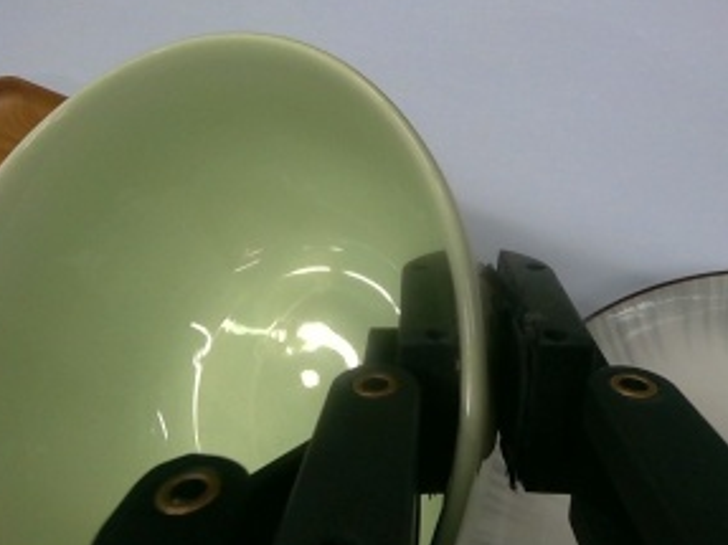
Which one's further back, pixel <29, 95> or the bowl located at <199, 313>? pixel <29, 95>
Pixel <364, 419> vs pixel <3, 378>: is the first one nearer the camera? yes
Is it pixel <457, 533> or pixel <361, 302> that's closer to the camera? pixel <457, 533>
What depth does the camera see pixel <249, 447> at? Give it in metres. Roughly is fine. 0.18 m
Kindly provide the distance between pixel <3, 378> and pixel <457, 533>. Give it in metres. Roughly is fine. 0.15 m
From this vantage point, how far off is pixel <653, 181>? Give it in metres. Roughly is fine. 0.21 m
